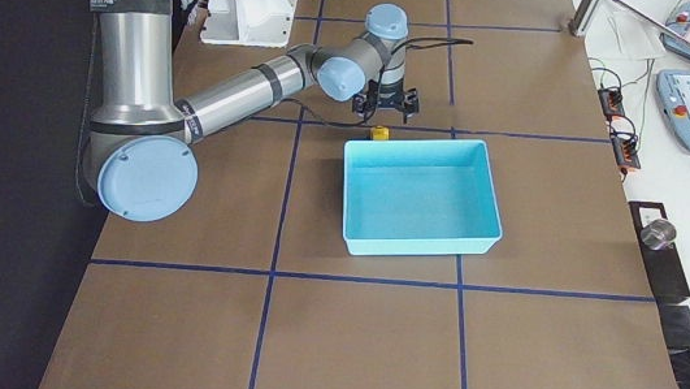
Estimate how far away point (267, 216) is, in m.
1.101
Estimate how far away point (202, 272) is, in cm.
102.7
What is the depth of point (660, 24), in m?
1.586
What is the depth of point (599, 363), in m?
0.922
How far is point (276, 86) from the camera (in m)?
0.875
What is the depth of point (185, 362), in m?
0.923
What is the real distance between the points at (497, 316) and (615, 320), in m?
0.236
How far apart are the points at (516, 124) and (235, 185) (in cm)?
72.9
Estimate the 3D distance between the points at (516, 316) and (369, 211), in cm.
37.6
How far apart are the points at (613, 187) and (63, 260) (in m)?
1.301
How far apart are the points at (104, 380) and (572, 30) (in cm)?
145.8
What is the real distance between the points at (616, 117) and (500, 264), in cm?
64.3
